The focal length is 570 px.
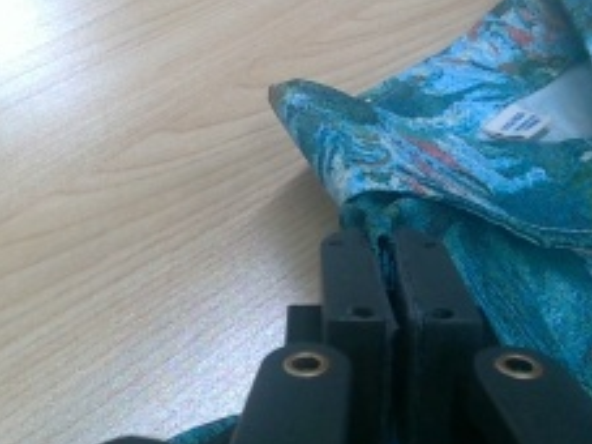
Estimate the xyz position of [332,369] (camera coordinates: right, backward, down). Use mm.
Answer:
(5, -72, 19)

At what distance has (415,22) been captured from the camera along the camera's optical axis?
0.208m

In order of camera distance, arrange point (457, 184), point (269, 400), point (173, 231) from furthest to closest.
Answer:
1. point (173, 231)
2. point (457, 184)
3. point (269, 400)

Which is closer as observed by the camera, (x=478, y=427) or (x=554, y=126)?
(x=478, y=427)

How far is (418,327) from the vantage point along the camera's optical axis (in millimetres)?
77

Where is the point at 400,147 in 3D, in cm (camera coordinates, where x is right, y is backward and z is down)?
(2.5, -13.7, -1.8)

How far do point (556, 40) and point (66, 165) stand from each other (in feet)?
0.518

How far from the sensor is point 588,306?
0.122 m

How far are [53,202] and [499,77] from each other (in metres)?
0.138

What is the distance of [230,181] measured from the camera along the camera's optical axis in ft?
0.540

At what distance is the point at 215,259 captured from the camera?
0.150 m

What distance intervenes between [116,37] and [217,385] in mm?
128

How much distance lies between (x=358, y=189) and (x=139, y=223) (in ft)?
0.221

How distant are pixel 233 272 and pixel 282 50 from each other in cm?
8.7

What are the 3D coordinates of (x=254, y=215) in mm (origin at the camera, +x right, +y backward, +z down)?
(-11, -158, -2)

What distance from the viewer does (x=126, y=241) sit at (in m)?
0.153

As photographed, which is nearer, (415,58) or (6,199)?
(6,199)

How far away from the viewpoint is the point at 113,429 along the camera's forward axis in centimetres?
12.5

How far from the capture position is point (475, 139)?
6.18 inches

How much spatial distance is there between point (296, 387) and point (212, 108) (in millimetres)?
128

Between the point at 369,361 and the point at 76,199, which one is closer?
the point at 369,361

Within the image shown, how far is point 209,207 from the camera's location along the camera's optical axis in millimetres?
159

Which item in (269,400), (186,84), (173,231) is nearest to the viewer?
(269,400)
